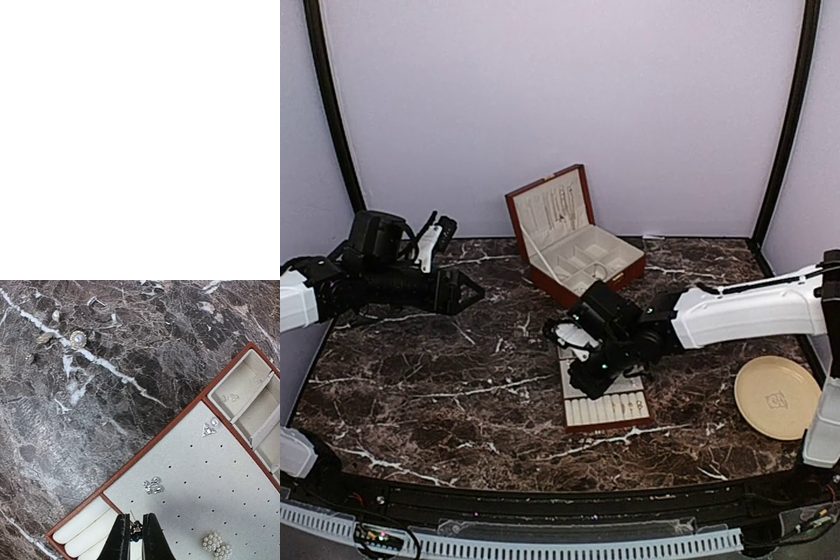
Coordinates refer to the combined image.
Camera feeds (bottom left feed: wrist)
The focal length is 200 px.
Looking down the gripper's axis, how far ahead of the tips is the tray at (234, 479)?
0.027 m

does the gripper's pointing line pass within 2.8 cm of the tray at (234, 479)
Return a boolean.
False

